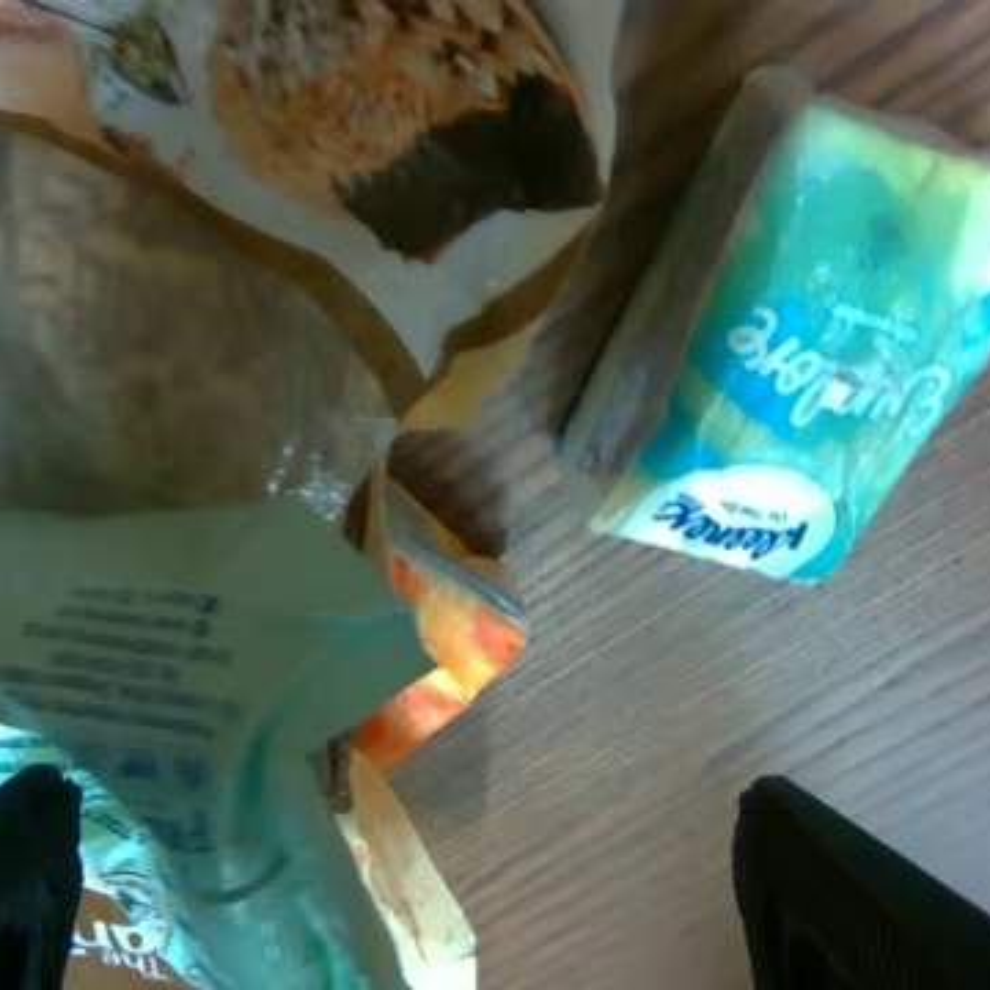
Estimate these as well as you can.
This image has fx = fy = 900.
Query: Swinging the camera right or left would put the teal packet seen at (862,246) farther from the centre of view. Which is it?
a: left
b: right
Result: a: left
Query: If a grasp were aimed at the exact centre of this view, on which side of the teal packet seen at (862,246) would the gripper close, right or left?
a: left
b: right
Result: a: left
